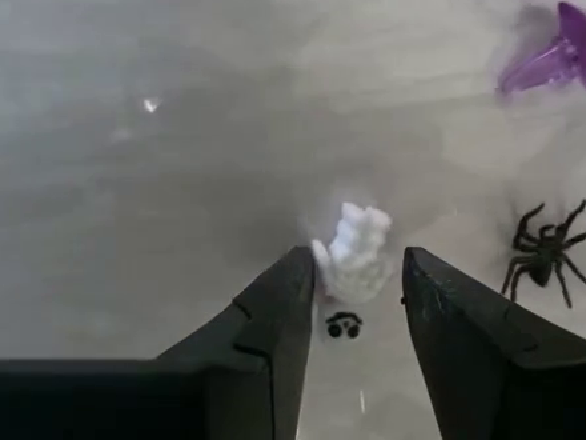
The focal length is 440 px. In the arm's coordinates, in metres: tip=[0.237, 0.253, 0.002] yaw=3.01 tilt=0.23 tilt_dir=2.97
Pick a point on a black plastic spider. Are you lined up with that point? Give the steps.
Black plastic spider: at (546, 259)
Where the gripper would land: (366, 271)
Error right in the picture ≈ 0.055 m
Error up in the picture ≈ -0.005 m, after correcting for the viewing angle (in raw pixels, the point is above the landing spot)
Picture right, in the arm's axes = (cos(yaw), sin(yaw)) = (cos(3.01), sin(3.01)) = (-0.991, 0.131)
Picture up, in the arm's axes = (-sin(yaw), cos(yaw)) = (-0.131, -0.991)
Move = error right · picture right + error up · picture up = 0.055 · (-0.991, 0.131) + (-0.005) · (-0.131, -0.991) = (-0.054, 0.012) m
Target = tip + move = (0.237, 0.253) + (-0.054, 0.012) = (0.183, 0.265) m
Distance to move = √((-0.054)² + 0.012²) = 0.055 m
Lined up (within 0.02 m)? 0.055 ≥ 0.02, so no
